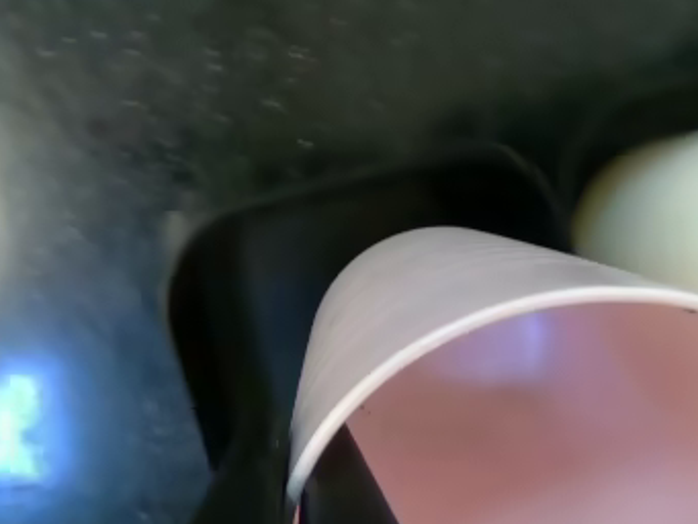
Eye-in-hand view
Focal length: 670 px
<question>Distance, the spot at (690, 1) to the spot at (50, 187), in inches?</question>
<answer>7.4 in.</answer>
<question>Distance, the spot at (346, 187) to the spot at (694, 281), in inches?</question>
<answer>3.3 in.</answer>
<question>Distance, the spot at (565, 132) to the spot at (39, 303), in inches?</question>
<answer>6.0 in.</answer>
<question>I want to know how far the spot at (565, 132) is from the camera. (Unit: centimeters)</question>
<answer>19.9 cm.</answer>
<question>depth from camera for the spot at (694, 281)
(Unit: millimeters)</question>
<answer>156 mm.</answer>
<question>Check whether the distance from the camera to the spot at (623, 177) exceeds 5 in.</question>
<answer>Yes.</answer>
